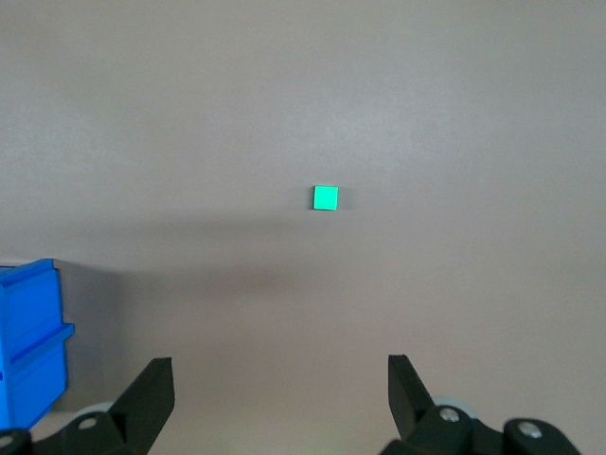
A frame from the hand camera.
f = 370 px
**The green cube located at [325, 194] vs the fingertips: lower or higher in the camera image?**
higher

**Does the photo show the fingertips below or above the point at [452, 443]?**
above

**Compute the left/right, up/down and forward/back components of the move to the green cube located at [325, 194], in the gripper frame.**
right 4.5 cm / up 6.5 cm / forward 41.4 cm

